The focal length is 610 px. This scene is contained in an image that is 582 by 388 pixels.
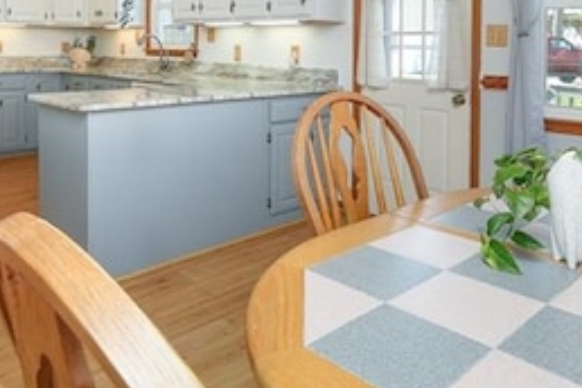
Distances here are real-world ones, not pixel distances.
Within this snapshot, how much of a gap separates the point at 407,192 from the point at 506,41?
1.14 meters

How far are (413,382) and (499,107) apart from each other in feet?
9.39

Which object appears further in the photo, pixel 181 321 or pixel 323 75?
pixel 323 75

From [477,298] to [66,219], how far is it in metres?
2.62

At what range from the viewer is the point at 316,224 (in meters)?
1.54

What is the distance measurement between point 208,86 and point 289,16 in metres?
1.02

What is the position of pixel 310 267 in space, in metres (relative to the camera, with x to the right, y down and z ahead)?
(0.04, 0.14, 1.17)

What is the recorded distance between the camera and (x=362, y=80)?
405 cm

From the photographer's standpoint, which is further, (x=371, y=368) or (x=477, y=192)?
(x=477, y=192)

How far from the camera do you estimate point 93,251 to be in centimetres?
309

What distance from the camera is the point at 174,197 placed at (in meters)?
3.39

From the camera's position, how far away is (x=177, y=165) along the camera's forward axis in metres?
3.38

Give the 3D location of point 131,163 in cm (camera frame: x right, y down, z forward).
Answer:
(-80, -16, 314)

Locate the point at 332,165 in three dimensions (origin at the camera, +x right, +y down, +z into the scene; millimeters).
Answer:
(116, -80, 1662)

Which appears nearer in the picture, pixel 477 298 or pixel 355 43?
pixel 477 298

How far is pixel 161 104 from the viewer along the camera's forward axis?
3.21 metres

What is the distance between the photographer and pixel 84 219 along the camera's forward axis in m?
3.02

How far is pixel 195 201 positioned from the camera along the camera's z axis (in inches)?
138

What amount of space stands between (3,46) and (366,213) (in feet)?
19.7

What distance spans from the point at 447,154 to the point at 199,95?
4.92ft

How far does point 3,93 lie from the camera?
6.12m

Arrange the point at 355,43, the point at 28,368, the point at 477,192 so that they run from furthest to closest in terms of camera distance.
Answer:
the point at 355,43 > the point at 477,192 > the point at 28,368

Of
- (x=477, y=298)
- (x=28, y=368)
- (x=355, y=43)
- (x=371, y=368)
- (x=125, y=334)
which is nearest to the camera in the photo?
(x=125, y=334)
